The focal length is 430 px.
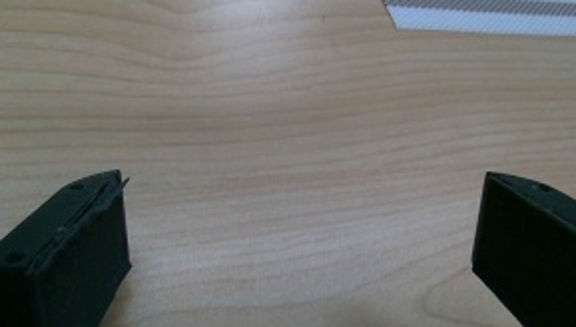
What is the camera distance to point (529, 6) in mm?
227

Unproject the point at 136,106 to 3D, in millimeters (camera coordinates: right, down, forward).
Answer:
(-48, -18, 134)

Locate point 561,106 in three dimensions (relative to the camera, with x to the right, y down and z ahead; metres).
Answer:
(0.115, -0.024, 0.189)

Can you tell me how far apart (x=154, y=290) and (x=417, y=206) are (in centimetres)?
8.4

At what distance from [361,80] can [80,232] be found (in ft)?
0.401

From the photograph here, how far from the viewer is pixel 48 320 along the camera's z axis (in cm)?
6.0

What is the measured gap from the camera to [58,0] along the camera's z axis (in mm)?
150

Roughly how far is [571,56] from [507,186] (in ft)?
0.540

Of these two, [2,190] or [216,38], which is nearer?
[2,190]

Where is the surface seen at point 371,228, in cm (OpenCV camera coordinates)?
(2.5, 2.0, 13.2)

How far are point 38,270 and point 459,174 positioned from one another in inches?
5.26

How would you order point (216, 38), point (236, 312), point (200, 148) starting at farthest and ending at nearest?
point (216, 38) → point (200, 148) → point (236, 312)

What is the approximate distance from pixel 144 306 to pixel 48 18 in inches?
4.13

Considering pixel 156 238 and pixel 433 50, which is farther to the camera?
pixel 433 50

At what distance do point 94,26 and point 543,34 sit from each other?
0.664ft

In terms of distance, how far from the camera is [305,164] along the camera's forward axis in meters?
0.138

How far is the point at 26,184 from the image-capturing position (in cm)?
11.1

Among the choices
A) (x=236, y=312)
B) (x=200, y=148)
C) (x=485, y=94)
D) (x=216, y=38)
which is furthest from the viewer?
(x=485, y=94)

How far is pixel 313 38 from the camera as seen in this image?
0.565ft

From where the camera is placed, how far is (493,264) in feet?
0.292

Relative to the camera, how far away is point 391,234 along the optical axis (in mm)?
132

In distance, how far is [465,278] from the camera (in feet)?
0.428

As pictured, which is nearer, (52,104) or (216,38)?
(52,104)
